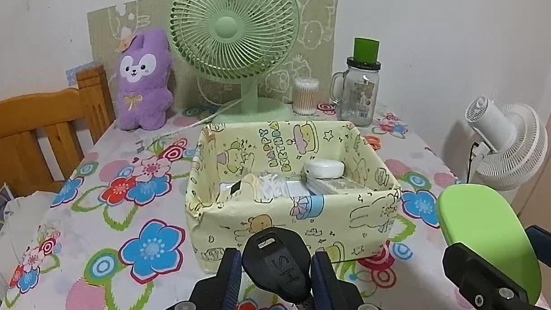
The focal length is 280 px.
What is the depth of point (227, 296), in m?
0.087
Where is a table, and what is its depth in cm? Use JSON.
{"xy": [46, 231], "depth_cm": 30.6}
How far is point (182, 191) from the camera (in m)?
0.390
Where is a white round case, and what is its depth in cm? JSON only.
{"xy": [325, 169], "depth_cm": 33.3}
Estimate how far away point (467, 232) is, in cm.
12.3
